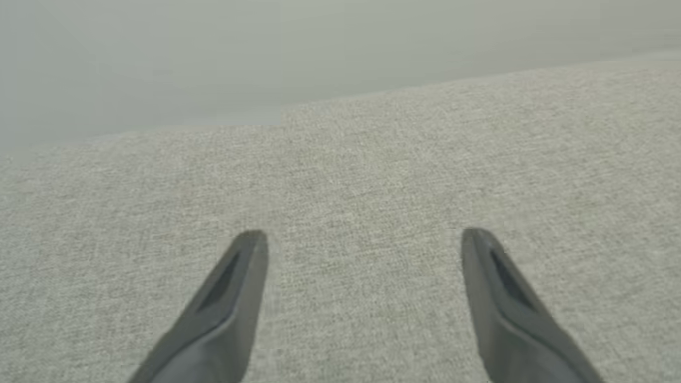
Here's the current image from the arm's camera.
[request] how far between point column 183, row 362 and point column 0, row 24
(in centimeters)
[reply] 53.3 cm
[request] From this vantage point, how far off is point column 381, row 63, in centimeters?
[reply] 54.7 cm
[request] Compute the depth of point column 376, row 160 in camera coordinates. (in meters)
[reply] 0.221 m
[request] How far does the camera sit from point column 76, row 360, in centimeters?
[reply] 14.3 cm
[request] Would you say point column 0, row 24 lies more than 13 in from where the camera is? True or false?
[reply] true
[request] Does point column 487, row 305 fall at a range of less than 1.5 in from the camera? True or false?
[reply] false
